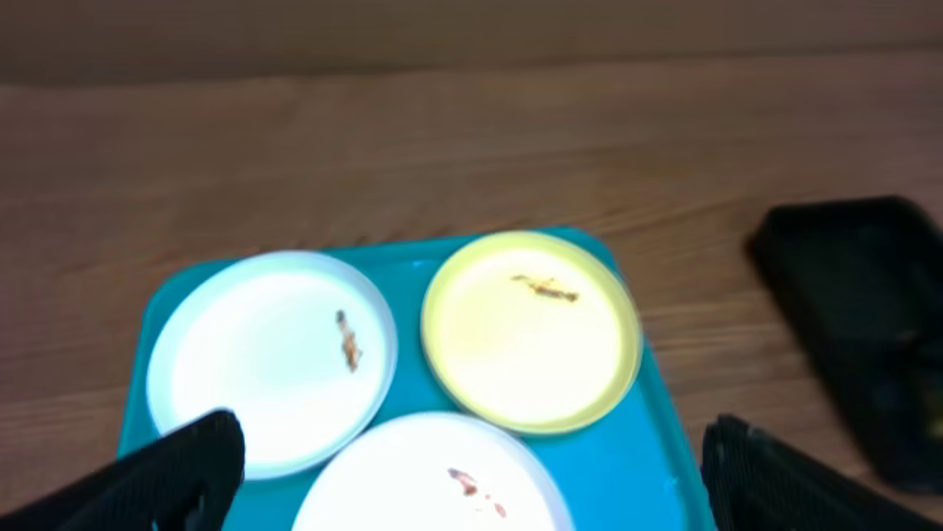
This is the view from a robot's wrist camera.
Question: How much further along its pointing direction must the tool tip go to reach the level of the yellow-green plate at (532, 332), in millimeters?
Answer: 286 millimeters

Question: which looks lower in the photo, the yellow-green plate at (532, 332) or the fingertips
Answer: the fingertips

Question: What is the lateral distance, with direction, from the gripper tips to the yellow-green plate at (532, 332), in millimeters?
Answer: right: 53 millimeters

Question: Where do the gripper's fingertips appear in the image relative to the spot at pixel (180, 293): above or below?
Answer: below

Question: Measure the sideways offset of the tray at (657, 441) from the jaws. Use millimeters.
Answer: right: 150 millimeters

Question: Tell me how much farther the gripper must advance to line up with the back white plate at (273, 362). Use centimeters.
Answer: 24.4 centimeters

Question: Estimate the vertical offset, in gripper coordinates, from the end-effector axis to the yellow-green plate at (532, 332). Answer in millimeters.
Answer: down: 167 millimeters

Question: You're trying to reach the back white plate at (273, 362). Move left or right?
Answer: left

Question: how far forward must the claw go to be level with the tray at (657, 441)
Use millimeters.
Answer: 213 millimeters

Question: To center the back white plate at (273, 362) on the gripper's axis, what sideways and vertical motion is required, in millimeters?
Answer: left: 162 millimeters / down: 168 millimeters

